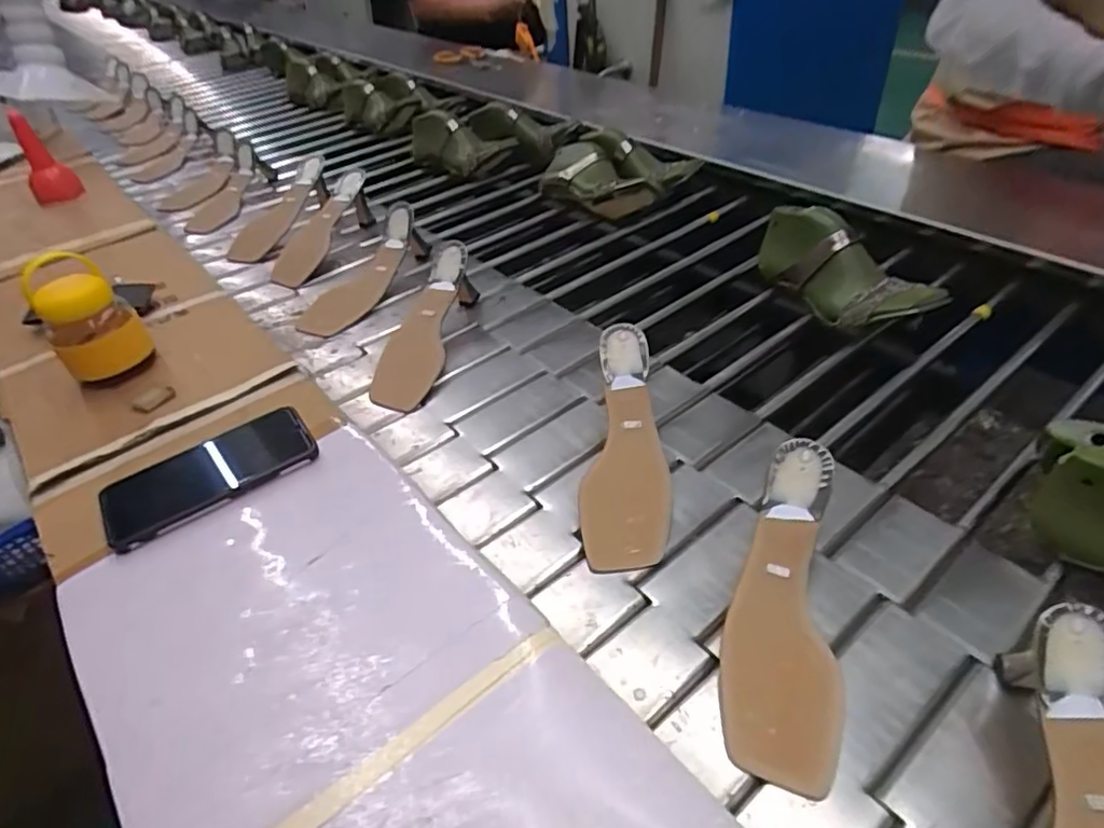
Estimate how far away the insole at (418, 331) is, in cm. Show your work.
Edges: (464, 246), (384, 407)
Actual size ≈ 20.4 cm
Size in pixels = sqrt((464 - 384)^2 + (407 - 246)^2) = 180 px
Focal length ≈ 640 px
Distance from the camera = focal length * actual size / size in pixels = 640 * 20.4 / 180 = 72.5 cm
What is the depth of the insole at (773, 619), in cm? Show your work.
Edges: (795, 437), (795, 795)
Actual size ≈ 24.3 cm
Size in pixels = 795 - 437 = 358 px
Distance from the camera = focal length * actual size / size in pixels = 640 * 24.3 / 358 = 43.4 cm
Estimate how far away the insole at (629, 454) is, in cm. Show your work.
Edges: (624, 322), (624, 571)
Actual size ≈ 21.6 cm
Size in pixels = 571 - 322 = 249 px
Distance from the camera = focal length * actual size / size in pixels = 640 * 21.6 / 249 = 55.5 cm
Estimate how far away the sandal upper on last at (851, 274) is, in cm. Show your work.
Edges: (776, 207), (926, 312)
Actual size ≈ 20.7 cm
Size in pixels = sqrt((926 - 776)^2 + (312 - 207)^2) = 183 px
Distance from the camera = focal length * actual size / size in pixels = 640 * 20.7 / 183 = 72.4 cm
